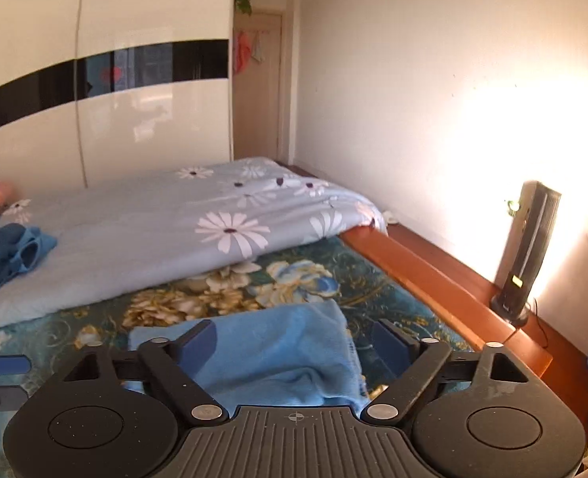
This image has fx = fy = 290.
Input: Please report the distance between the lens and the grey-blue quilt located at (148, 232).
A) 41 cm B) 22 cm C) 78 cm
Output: C
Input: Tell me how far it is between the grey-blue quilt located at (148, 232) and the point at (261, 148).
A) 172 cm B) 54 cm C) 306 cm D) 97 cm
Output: C
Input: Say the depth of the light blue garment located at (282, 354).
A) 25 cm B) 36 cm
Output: A
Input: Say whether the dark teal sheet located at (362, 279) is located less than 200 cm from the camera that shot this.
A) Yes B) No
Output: A
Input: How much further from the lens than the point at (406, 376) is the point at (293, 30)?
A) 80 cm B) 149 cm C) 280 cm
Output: C
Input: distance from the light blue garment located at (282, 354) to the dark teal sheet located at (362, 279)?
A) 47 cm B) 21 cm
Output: A
